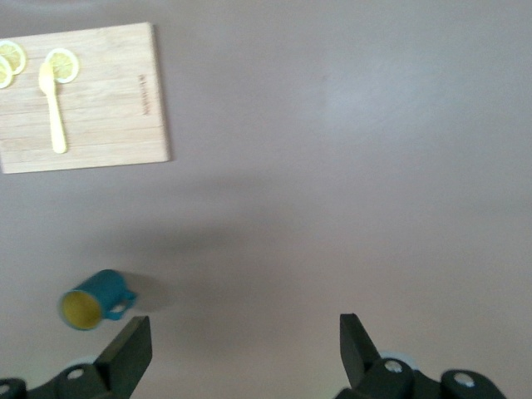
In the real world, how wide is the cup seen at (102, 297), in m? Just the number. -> 0.078
